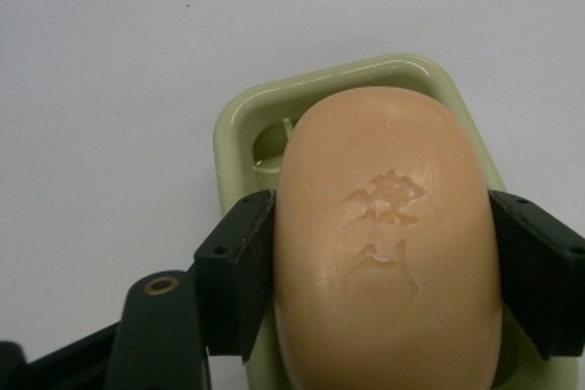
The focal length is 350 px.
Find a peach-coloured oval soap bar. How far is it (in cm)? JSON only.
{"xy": [389, 311], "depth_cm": 7.0}
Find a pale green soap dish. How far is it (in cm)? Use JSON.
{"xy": [259, 117], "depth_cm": 12.4}
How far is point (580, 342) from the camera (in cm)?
6.9
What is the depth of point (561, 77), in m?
0.157
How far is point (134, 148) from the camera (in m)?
0.152
